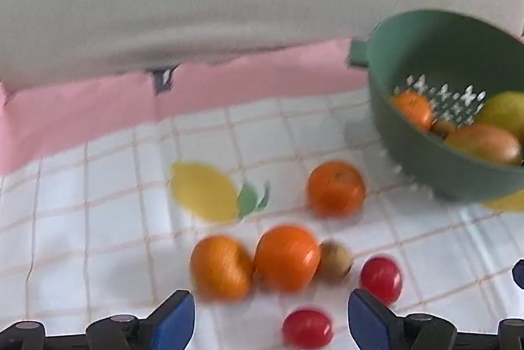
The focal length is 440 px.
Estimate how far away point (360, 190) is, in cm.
31.8
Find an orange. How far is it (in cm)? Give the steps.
Location: (286, 252)
Endpoints: (278, 291), (295, 225)
Span in the image = √((295 - 278)² + (291 - 225)²) = 68 px
Actual span ≈ 4.5 cm
Distance = focal length · actual span / span in the image = 440 · 4.5 / 68 = 29.1 cm
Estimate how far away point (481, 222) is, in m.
0.33
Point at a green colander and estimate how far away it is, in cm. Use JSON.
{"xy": [454, 59], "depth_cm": 40.4}
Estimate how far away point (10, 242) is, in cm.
31.9
